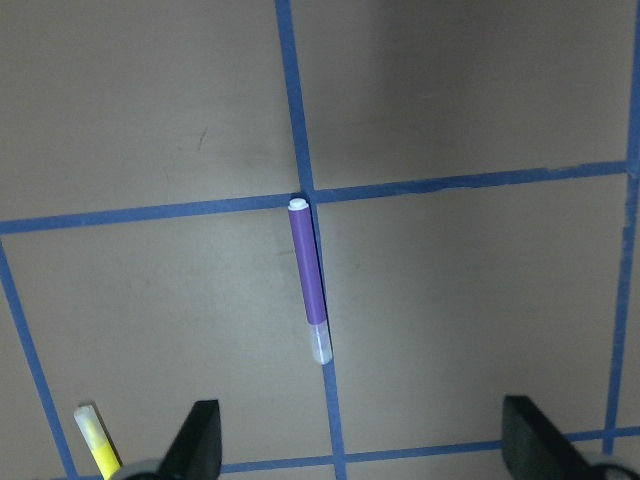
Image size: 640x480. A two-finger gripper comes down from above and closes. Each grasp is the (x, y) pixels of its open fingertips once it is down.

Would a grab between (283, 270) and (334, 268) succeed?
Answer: Yes

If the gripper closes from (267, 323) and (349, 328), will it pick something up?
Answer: No

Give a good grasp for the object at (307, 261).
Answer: [[283, 267], [333, 260]]

